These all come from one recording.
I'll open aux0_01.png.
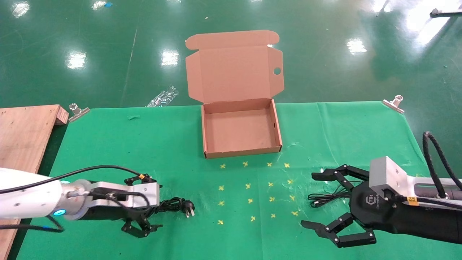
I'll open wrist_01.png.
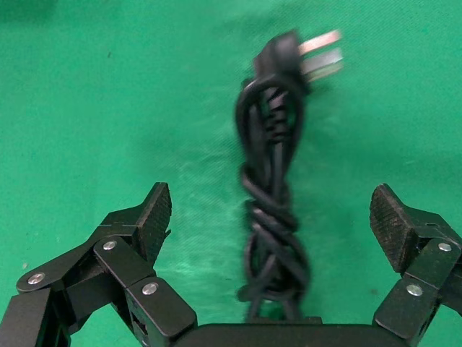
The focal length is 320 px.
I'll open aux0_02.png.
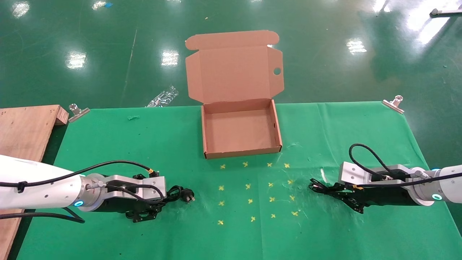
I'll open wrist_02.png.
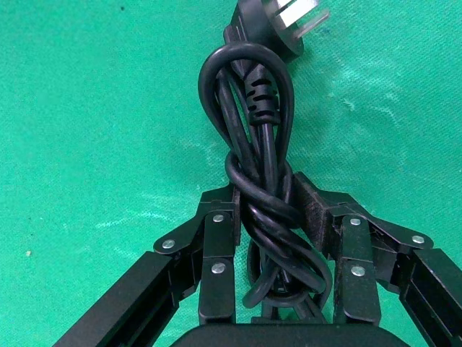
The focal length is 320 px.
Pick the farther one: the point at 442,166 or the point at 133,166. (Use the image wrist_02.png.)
point at 133,166

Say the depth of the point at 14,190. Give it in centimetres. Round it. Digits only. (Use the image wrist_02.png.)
18

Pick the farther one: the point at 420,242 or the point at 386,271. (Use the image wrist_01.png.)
point at 386,271

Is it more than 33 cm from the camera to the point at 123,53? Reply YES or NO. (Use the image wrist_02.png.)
NO

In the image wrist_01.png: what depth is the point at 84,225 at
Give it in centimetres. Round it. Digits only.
20

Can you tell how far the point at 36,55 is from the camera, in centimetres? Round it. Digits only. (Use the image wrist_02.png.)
17

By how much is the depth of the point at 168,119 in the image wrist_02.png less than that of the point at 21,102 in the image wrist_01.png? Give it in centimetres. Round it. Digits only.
5

